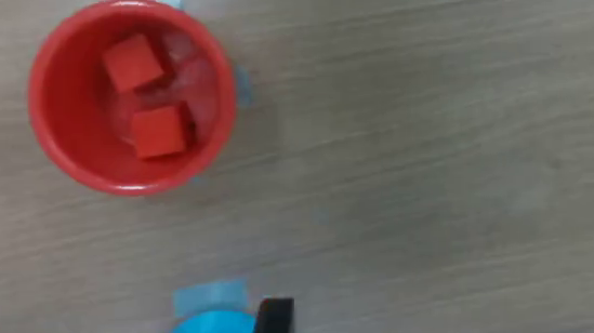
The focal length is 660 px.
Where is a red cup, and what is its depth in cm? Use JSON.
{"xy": [80, 116], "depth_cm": 34.8}
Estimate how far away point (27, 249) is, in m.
0.395
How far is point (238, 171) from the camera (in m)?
0.399
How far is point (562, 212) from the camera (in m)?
0.419
